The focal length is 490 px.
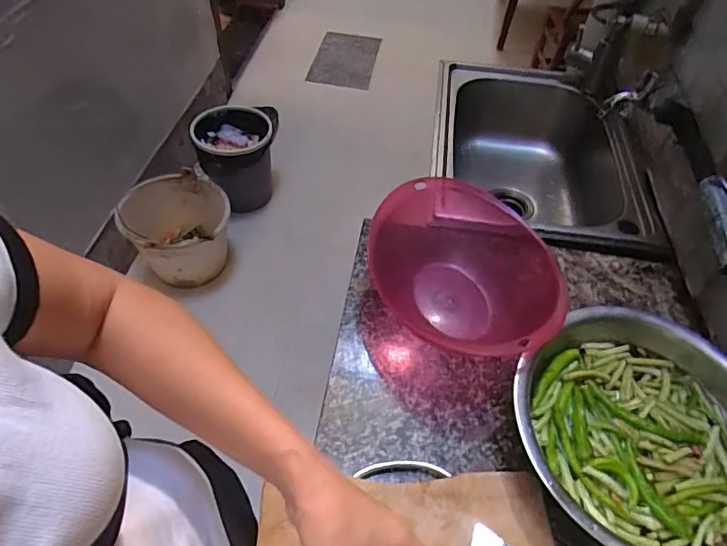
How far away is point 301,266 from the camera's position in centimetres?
188.0

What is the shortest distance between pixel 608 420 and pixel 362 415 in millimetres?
277

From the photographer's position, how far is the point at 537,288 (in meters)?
0.699

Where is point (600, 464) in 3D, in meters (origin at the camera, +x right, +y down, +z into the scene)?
(0.249, 0.201, 0.512)

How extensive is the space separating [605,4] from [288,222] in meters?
1.263

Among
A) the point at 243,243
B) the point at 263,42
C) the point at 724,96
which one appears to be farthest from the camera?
the point at 263,42

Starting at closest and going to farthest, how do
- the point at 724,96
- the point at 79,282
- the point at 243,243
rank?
1. the point at 79,282
2. the point at 724,96
3. the point at 243,243

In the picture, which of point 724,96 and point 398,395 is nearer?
point 398,395

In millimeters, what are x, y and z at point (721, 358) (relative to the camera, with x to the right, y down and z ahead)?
(405, 97, 552)

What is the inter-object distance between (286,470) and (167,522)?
0.098 m

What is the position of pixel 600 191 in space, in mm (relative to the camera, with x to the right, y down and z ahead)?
(511, -175, 1052)

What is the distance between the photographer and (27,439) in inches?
7.91

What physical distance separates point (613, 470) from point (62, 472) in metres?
0.507

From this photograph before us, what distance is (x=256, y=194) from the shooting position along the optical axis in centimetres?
163.6

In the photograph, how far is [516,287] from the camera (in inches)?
27.72

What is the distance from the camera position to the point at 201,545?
0.376 m

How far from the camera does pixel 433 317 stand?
26.79 inches

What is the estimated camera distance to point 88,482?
8.68 inches

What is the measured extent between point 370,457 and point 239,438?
256 mm

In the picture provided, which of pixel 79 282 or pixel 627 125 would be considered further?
pixel 627 125

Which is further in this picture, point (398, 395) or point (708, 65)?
point (708, 65)

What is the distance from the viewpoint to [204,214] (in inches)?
60.85

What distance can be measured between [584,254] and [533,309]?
0.444 feet
